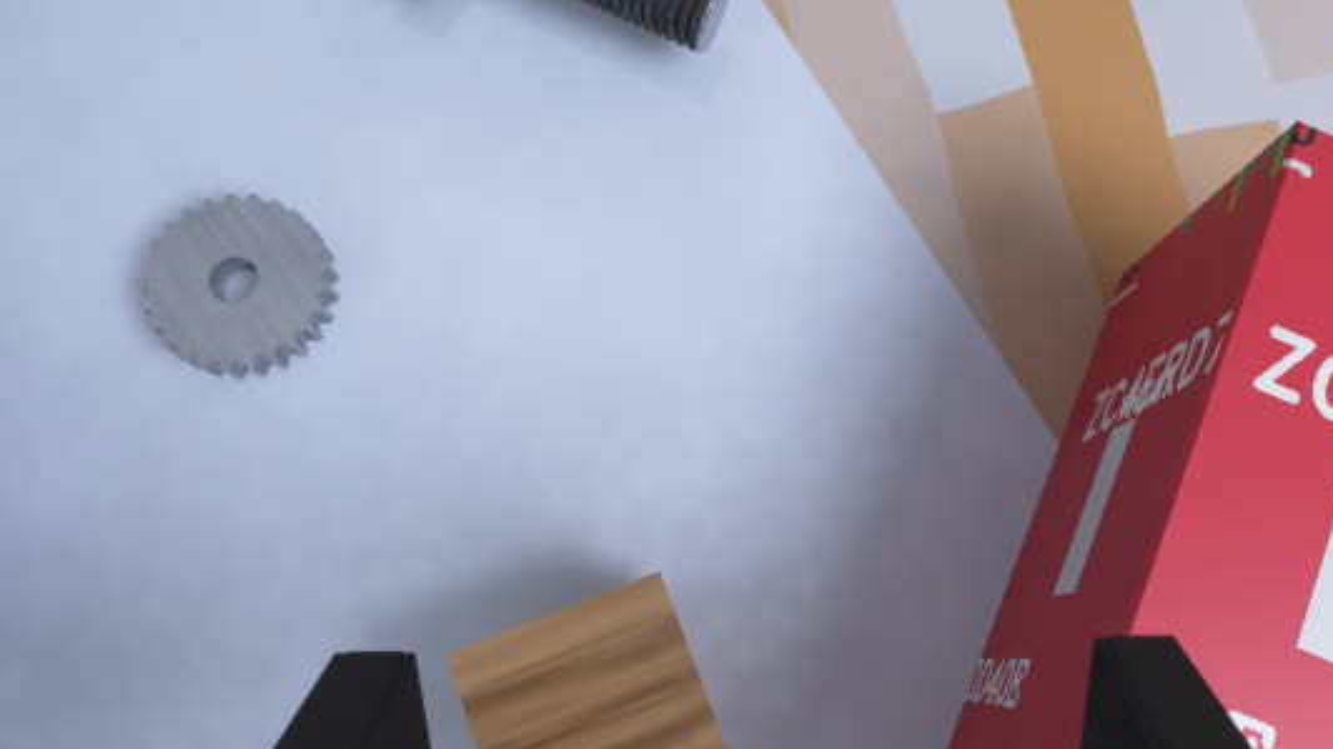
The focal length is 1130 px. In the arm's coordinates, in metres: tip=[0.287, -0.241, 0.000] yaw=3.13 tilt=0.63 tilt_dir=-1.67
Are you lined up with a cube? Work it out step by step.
Cube: at (592, 722)
Going straight down, the gripper lands at: (727, 689)
Error right in the picture ≈ -0.024 m
Error up in the picture ≈ -0.004 m
Picture right, in the arm's axes = (cos(yaw), sin(yaw)) = (cos(3.13), sin(3.13)) = (-1.000, 0.012)
Picture up, in the arm's axes = (-sin(yaw), cos(yaw)) = (-0.012, -1.000)
Move = error right · picture right + error up · picture up = -0.024 · (-1.000, 0.012) + (-0.004) · (-0.012, -1.000) = (0.024, 0.004) m
New position = tip + move = (0.287, -0.241) + (0.024, 0.004) = (0.311, -0.237) m
Length of the move = √(0.024² + 0.004²) = 0.024 m
Lined up (within 0.02 m)? 0.024 ≥ 0.02, so no
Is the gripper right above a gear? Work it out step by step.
Gear: at (204, 276)
Going straight down, the gripper lands at: (727, 689)
Error right in the picture ≈ -0.107 m
Error up in the picture ≈ 0.085 m
Picture right, in the arm's axes = (cos(yaw), sin(yaw)) = (cos(3.13), sin(3.13)) = (-1.000, 0.012)
Picture up, in the arm's axes = (-sin(yaw), cos(yaw)) = (-0.012, -1.000)
Move = error right · picture right + error up · picture up = -0.107 · (-1.000, 0.012) + 0.085 · (-0.012, -1.000) = (0.106, -0.086) m
New position = tip + move = (0.287, -0.241) + (0.106, -0.086) = (0.393, -0.327) m
Length of the move = √(0.106² + (-0.086)²) = 0.136 m
Lined up (within 0.02 m)? 0.136 ≥ 0.02, so no
